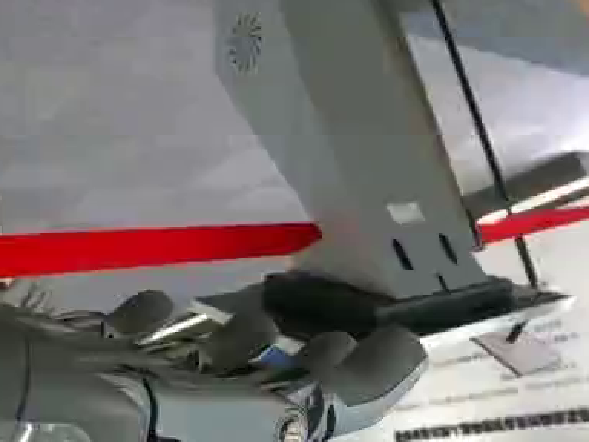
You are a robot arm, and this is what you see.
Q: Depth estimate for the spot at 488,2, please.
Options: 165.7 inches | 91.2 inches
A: 91.2 inches
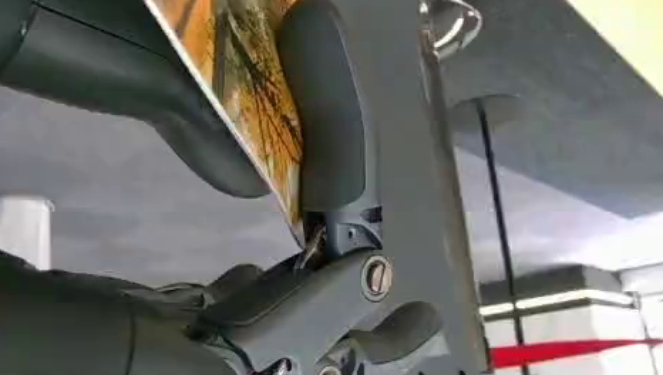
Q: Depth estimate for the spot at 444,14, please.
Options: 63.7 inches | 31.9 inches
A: 63.7 inches
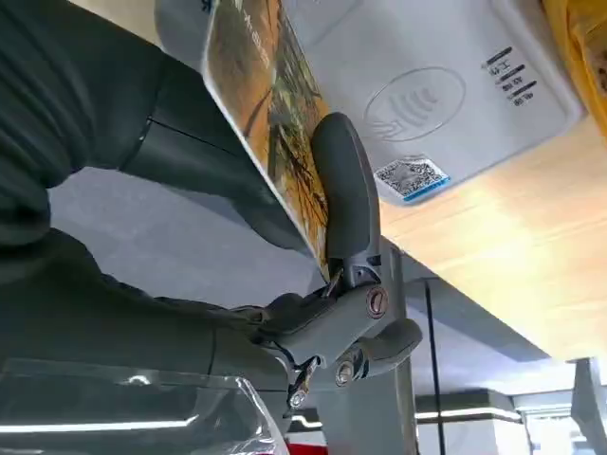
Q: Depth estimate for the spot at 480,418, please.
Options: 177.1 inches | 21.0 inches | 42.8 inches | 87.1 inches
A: 177.1 inches
